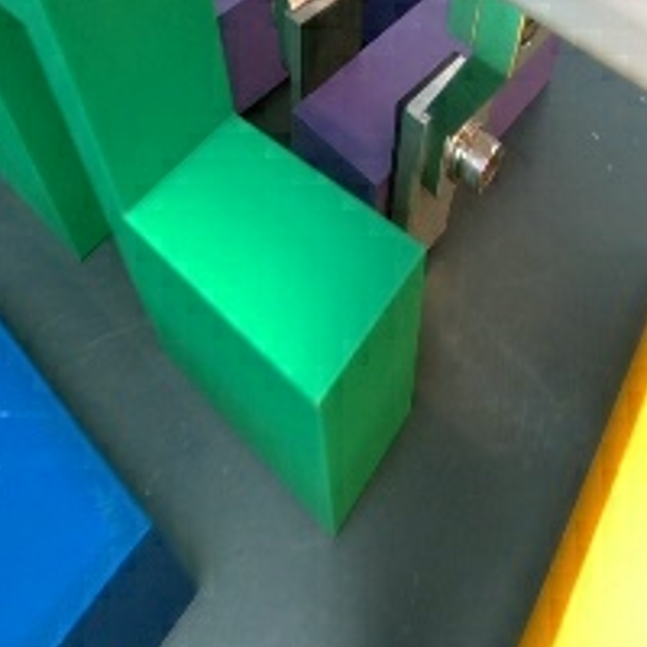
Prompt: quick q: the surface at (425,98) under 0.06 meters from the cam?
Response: No

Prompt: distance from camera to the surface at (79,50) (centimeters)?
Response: I'd estimate 7.8 centimeters.

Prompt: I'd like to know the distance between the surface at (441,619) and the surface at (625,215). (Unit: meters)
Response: approx 0.107 meters

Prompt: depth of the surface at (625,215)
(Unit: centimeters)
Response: The camera is 14.9 centimeters from the surface at (625,215).

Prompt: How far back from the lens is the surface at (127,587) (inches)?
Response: Around 3.4 inches.

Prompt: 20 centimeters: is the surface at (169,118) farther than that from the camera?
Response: No

